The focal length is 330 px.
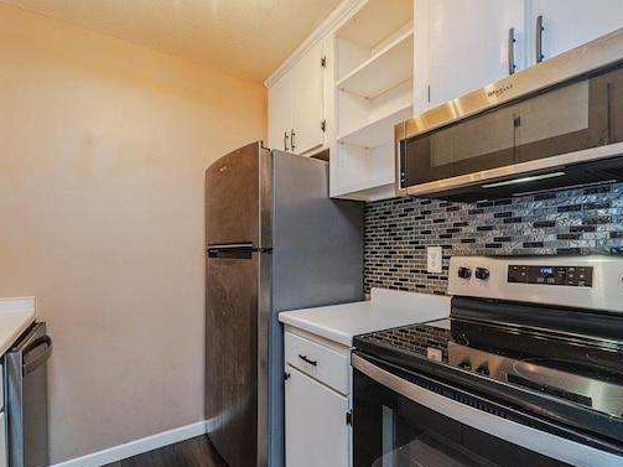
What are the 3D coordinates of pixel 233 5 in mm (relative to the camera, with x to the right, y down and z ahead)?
(-385, -1110, 1649)

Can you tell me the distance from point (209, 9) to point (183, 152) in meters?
0.79

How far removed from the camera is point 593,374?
30.2 inches

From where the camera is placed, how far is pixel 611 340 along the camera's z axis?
0.96m

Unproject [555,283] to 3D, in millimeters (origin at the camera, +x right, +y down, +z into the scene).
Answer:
(770, 158, 1077)

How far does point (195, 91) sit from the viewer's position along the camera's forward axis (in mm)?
2144

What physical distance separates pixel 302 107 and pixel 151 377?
183cm

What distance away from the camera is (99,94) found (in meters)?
1.84

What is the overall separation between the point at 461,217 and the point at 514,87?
64 cm

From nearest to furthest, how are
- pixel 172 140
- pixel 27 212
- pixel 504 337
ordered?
1. pixel 504 337
2. pixel 27 212
3. pixel 172 140

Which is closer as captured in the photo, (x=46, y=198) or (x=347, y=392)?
(x=347, y=392)

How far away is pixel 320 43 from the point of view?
184 cm

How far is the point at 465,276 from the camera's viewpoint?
1.31 metres

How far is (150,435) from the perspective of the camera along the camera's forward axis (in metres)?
1.89

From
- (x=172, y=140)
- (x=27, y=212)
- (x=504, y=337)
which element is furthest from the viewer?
(x=172, y=140)

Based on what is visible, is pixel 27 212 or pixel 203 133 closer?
pixel 27 212

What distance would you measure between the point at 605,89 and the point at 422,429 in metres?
0.93

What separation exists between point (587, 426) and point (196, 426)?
208cm

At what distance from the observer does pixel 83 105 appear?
1.80 metres

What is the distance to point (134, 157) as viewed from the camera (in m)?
1.93

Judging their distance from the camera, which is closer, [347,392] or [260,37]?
[347,392]

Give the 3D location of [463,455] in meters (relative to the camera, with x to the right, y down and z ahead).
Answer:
(0.36, 0.52, 0.78)

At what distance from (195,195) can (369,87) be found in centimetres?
122
